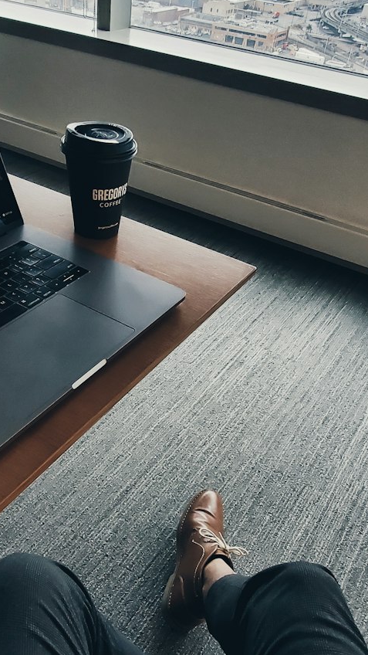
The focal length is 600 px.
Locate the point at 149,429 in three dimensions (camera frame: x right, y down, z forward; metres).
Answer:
(-0.10, 0.28, 1.63)

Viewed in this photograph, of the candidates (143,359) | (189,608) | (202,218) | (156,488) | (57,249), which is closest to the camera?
(143,359)

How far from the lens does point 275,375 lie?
187cm

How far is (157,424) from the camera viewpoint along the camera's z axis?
5.40 feet

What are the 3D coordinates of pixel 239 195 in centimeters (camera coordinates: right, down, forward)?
(21, -52, 249)

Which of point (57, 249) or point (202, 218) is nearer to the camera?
point (57, 249)

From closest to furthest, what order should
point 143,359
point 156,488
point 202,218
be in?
point 143,359 < point 156,488 < point 202,218

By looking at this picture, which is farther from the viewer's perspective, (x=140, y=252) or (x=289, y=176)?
(x=289, y=176)

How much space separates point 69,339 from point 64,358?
1.5 inches

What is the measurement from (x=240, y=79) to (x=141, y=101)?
46 cm

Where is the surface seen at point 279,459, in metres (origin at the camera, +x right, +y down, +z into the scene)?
(0.25, 0.35, 1.59)

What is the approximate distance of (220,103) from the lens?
7.89ft

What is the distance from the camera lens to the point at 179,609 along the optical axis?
3.78ft

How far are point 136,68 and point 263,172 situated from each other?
686mm

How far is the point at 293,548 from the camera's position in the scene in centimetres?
136

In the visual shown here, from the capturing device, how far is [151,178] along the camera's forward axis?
8.74 ft

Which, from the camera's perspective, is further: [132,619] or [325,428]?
[325,428]

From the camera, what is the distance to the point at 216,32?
8.29ft

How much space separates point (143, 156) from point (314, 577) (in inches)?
84.8

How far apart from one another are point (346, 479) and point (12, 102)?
237 centimetres

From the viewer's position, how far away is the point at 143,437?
1600mm

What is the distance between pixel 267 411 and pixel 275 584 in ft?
2.96

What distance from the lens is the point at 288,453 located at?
1607mm
